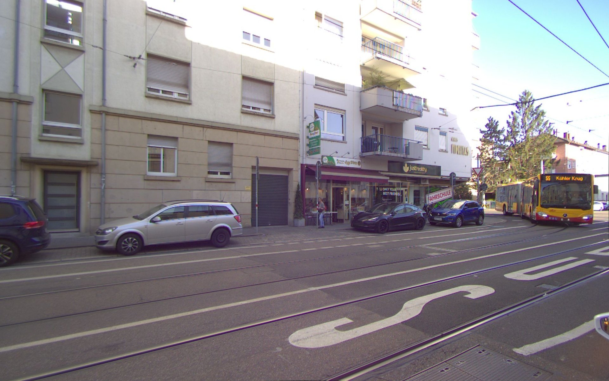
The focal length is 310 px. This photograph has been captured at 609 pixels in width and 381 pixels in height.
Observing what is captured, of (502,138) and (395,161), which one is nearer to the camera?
(395,161)

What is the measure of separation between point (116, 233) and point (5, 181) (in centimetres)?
510

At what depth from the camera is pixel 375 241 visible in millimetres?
10758

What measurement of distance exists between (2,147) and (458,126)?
91.1 ft

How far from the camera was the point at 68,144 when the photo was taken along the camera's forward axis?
11.4m

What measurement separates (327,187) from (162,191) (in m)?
10.8

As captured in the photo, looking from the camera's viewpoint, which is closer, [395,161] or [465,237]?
[465,237]

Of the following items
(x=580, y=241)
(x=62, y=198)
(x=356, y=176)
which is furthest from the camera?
(x=356, y=176)

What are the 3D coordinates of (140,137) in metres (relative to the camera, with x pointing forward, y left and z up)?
(12.64, 6.74, 2.16)

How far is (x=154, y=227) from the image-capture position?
940cm

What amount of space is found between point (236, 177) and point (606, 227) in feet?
59.6

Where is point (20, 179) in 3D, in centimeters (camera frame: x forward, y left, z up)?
(1059, 971, 45)

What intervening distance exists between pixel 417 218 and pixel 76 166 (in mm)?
15495

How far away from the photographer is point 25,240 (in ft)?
25.4

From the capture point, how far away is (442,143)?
2472 cm

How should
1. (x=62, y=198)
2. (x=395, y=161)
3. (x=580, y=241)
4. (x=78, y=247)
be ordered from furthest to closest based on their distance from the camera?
1. (x=395, y=161)
2. (x=62, y=198)
3. (x=580, y=241)
4. (x=78, y=247)

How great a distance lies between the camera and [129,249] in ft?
29.8

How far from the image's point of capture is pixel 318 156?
17.7 metres

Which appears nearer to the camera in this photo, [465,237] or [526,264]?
[526,264]

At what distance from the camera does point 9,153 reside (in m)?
10.4

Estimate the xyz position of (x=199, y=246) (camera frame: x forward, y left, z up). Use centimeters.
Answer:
(1026, 352, -170)

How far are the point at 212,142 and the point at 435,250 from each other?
10547mm

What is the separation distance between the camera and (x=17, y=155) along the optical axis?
1054 centimetres
